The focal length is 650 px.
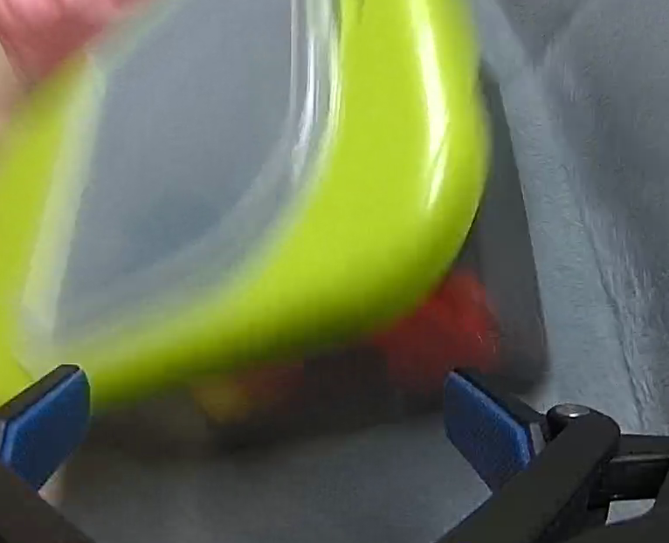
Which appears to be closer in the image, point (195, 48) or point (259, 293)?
point (259, 293)

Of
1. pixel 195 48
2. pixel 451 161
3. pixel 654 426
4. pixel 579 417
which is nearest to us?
pixel 579 417

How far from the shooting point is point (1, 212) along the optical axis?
35.7 cm

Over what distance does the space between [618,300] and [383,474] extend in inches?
5.21

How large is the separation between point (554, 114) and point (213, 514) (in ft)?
0.93

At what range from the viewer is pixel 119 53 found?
12.87 inches

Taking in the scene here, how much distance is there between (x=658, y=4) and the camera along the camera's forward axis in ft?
0.89

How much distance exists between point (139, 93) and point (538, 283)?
201 millimetres

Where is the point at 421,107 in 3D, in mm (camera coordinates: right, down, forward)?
(24, -44, 171)

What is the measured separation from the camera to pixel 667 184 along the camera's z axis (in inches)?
9.47

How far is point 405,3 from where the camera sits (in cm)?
18.9

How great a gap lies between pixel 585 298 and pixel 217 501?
0.759ft

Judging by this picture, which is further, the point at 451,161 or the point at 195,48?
the point at 195,48

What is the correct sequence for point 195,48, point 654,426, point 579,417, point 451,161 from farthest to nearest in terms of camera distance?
point 195,48 > point 654,426 > point 451,161 > point 579,417

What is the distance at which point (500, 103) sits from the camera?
0.34 m

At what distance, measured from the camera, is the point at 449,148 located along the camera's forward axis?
0.17 m

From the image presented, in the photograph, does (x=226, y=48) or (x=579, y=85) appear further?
(x=579, y=85)

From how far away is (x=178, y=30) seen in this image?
0.28m

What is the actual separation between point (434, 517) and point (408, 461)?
0.03 m

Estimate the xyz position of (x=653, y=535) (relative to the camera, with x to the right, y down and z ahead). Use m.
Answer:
(0.036, 0.029, 0.061)

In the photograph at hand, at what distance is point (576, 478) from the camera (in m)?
0.08

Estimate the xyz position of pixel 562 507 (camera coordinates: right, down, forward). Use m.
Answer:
(0.029, 0.029, 0.073)

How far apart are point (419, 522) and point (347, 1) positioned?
21.6cm
